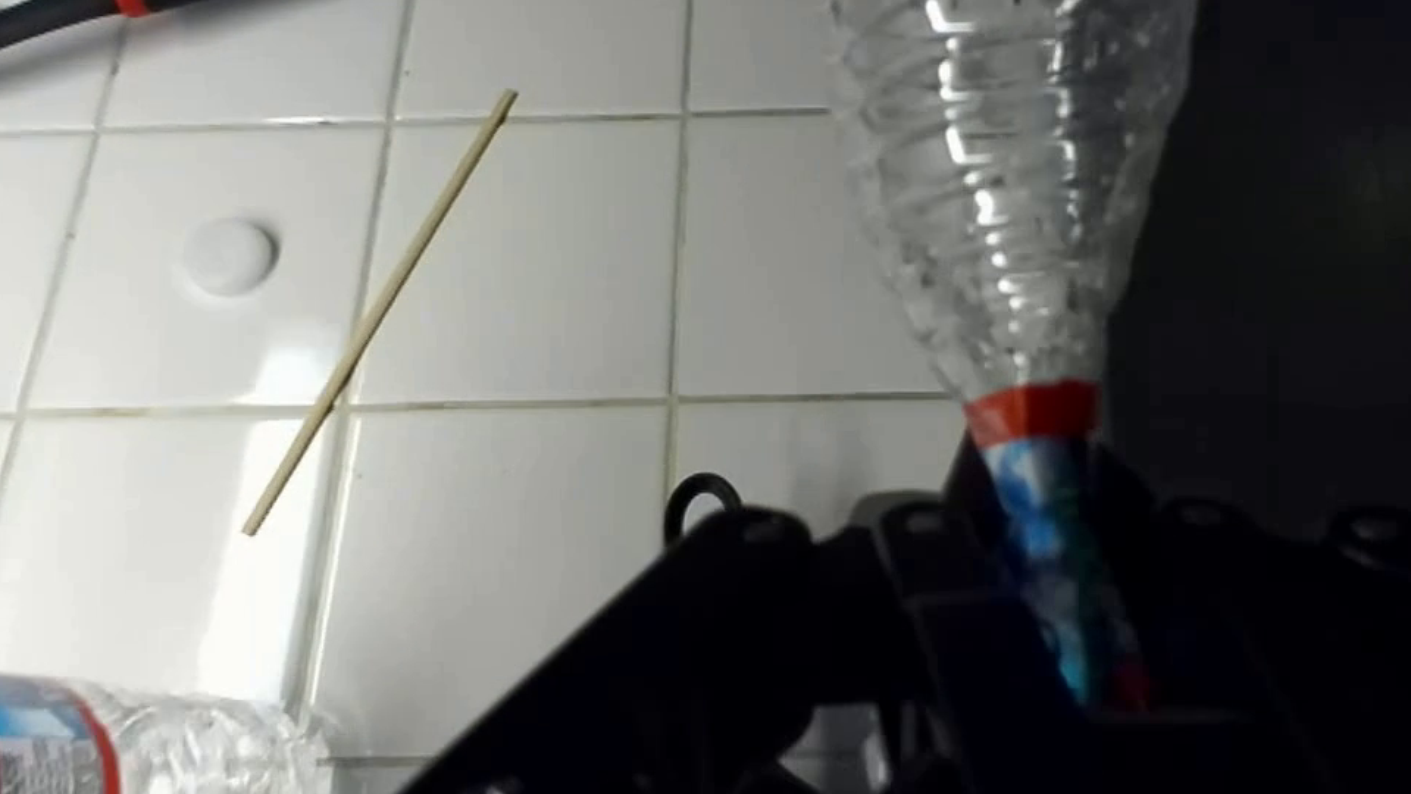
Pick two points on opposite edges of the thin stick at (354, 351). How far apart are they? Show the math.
Real size ≈ 18.6 cm
Opposite edges: (246, 532), (511, 90)
Size in the image = √((511 − 246)² + (532 − 90)²) = 515 px
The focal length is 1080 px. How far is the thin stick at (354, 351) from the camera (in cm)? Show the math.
Depth = focal length × real size / size in the image = 1080 × 18.6 / 515 = 39.0 cm
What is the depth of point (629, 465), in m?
0.36
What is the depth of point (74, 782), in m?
0.22
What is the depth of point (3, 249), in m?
0.41
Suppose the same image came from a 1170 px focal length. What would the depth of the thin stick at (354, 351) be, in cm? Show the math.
Depth = focal length × real size / size in the image = 1170 × 18.6 / 515 = 42.3 cm
